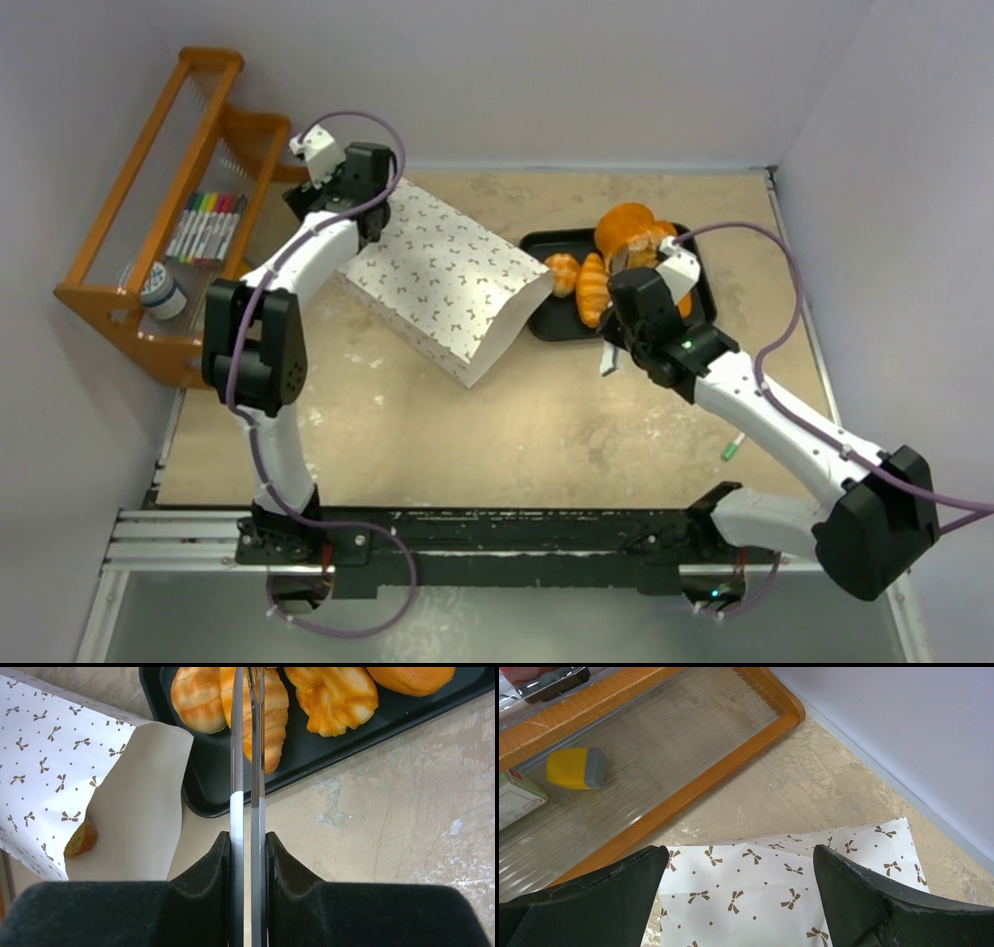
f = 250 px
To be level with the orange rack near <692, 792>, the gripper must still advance 5in.
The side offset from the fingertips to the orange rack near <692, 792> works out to 2in left.
